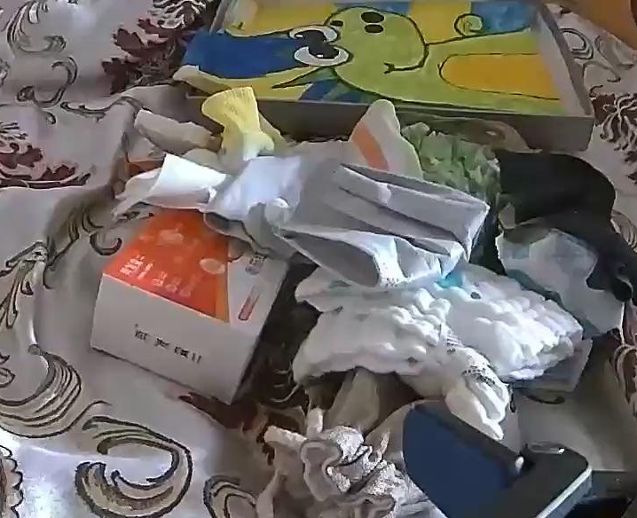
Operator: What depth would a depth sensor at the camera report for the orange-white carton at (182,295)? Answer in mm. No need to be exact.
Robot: 262mm
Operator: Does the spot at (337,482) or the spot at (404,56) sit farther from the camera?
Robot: the spot at (404,56)
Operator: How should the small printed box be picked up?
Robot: Move any fabric resting against it, then grip it gently by opposite sides so it doesn't get crushed.
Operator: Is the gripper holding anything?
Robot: No, the gripper doesn't appear to be holding anything.
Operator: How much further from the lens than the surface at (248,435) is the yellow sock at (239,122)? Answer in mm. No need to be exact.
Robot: 87mm
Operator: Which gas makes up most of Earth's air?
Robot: Nitrogen
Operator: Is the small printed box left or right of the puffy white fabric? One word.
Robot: Left
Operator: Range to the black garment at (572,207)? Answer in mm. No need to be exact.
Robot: 334mm
